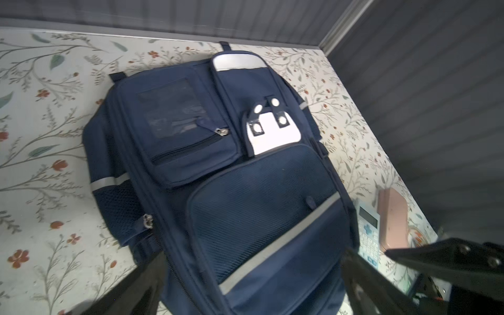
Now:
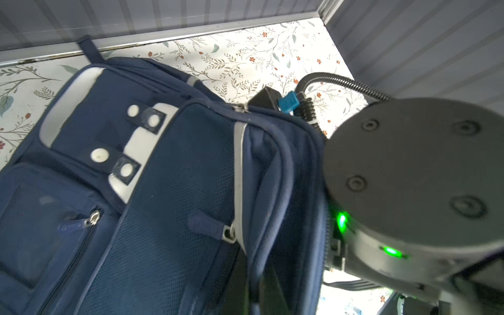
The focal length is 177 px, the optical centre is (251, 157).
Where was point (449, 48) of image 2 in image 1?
[428, 75]
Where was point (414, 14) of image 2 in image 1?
[399, 50]
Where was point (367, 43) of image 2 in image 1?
[361, 72]
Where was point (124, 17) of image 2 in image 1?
[170, 17]
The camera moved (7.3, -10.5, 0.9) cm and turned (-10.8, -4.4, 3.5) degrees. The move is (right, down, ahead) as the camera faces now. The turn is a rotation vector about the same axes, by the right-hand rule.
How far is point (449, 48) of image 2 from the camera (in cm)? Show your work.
Match in image 1: (428, 75)
Lens distortion: small, but non-square pixels can throw off triangulation
Depth by eye ≈ 41.1 cm
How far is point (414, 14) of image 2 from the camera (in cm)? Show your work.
Match in image 1: (399, 50)
Lens distortion: small, but non-square pixels can throw off triangulation
Depth by eye ≈ 43.8 cm
